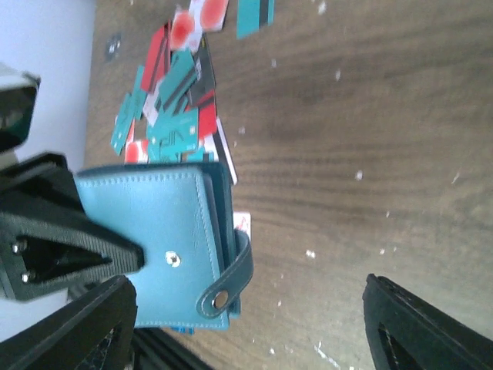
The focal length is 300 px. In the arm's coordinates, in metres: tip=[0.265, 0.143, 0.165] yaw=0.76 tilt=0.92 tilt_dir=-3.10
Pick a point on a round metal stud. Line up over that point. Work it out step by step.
Round metal stud: at (219, 301)
Where the gripper would land: (409, 254)
Gap right in the image ~ -0.048 m
Gap up in the image ~ -0.016 m
Image right, in the arm's axes = (cos(yaw), sin(yaw)) = (cos(0.76), sin(0.76)) = (0.725, 0.689)
Image up, in the arm's axes = (-sin(yaw), cos(yaw)) = (-0.689, 0.725)
Move = gap right * image right + gap up * image up = -0.048 * (0.725, 0.689) + (-0.016) * (-0.689, 0.725) = (-0.024, -0.045) m
Goal = tip + move = (0.265, 0.143) + (-0.024, -0.045) = (0.241, 0.098) m
Distance to move = sqrt((-0.024)**2 + (-0.045)**2) = 0.051 m
Lined up already (within 0.02 m)? 0.051 >= 0.02, so no
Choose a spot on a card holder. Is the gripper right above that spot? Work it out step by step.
Card holder: at (172, 208)
Where the gripper would land: (409, 254)
Gap right in the image ~ -0.066 m
Gap up in the image ~ 0.028 m
Image right, in the arm's axes = (cos(yaw), sin(yaw)) = (cos(0.76), sin(0.76)) = (0.725, 0.689)
Image up, in the arm's axes = (-sin(yaw), cos(yaw)) = (-0.689, 0.725)
Move = gap right * image right + gap up * image up = -0.066 * (0.725, 0.689) + 0.028 * (-0.689, 0.725) = (-0.067, -0.025) m
Goal = tip + move = (0.265, 0.143) + (-0.067, -0.025) = (0.198, 0.118) m
Distance to move = sqrt((-0.067)**2 + (-0.025)**2) = 0.072 m
Lined up (within 0.02 m)? 0.072 >= 0.02, so no
